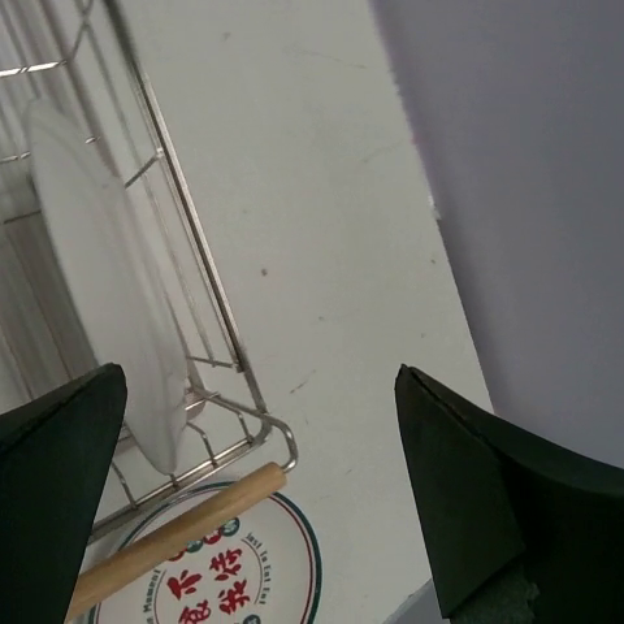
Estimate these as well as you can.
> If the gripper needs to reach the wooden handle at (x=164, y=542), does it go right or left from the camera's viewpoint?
Left
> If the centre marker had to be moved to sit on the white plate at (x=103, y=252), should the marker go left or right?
Left
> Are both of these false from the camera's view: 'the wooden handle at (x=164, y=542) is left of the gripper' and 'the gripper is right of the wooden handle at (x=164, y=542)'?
No
